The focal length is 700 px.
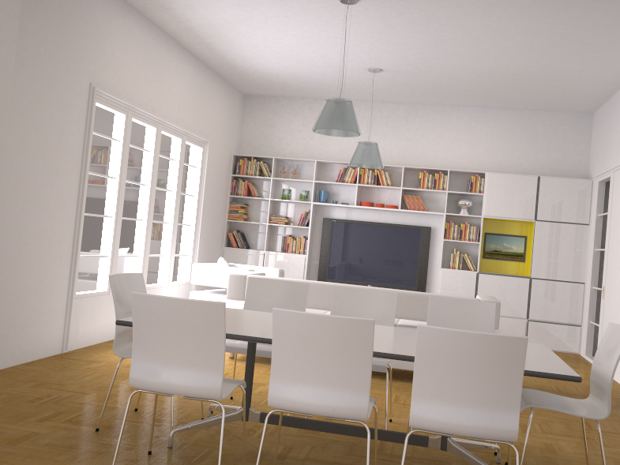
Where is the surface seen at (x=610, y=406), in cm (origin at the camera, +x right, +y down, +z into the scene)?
(157, 91, 371)

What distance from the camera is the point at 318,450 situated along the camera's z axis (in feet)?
13.9

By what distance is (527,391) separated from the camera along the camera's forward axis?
4132mm

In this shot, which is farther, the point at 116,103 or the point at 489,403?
the point at 116,103

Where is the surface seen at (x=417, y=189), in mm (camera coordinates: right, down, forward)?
(1599, -637, 10421)

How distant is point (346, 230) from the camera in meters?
10.8

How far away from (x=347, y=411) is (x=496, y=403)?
0.66 m

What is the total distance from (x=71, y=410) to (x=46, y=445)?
0.74 metres

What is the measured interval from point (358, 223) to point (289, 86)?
2329mm

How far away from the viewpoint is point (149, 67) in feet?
25.4

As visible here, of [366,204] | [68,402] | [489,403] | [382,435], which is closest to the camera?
[489,403]

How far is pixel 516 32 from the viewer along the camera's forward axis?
6942 millimetres

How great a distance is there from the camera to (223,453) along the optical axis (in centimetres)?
401

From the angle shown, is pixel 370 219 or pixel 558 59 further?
pixel 370 219

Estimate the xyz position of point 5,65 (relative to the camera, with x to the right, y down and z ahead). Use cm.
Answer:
(-218, -120, 497)

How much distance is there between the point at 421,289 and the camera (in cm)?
1057

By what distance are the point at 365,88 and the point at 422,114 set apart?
1259 millimetres

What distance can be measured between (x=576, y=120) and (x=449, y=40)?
389cm

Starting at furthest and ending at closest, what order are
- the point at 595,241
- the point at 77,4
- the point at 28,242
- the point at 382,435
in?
1. the point at 595,241
2. the point at 77,4
3. the point at 28,242
4. the point at 382,435

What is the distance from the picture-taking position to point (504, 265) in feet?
34.2

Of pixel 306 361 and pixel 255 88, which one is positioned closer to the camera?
pixel 306 361

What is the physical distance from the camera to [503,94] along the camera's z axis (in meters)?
9.64

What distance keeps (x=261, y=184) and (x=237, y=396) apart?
6.09 m
